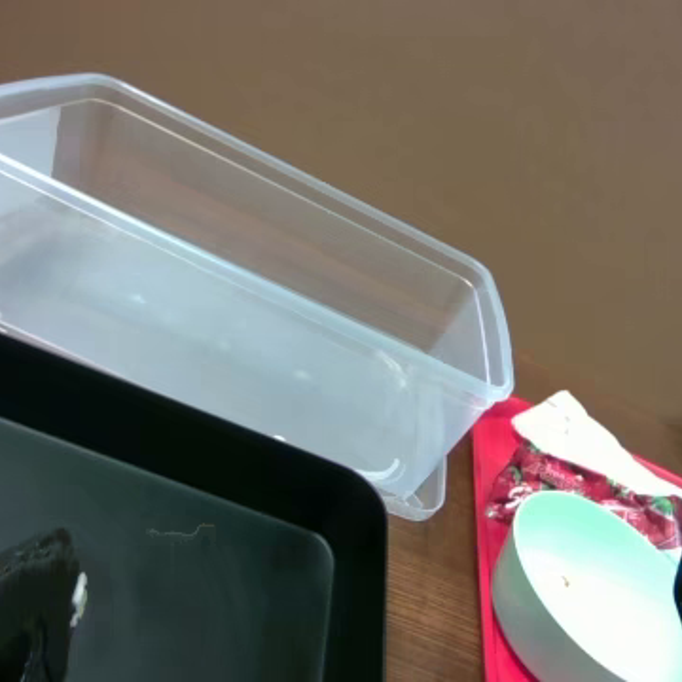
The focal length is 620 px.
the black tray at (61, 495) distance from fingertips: 23.1 cm
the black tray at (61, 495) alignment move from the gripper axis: 14.3 cm left, 10.9 cm down
